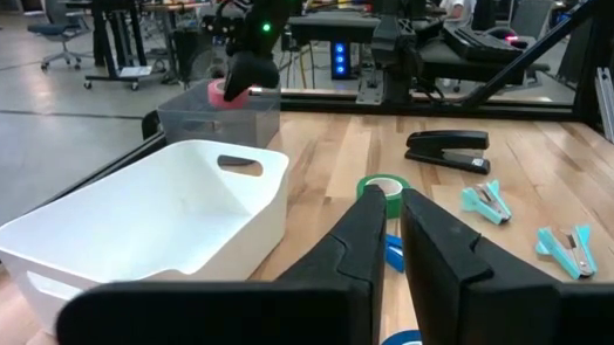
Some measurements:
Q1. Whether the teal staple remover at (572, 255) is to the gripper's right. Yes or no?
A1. yes

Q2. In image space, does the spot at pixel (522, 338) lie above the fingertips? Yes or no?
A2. no

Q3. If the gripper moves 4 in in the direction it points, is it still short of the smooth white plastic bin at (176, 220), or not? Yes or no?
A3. yes

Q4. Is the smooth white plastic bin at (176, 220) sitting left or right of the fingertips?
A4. left

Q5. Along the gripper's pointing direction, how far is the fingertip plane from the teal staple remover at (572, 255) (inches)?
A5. 8.4

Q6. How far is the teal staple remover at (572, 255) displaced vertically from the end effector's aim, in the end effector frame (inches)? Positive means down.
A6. 7.1

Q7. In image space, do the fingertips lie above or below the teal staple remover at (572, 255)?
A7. above

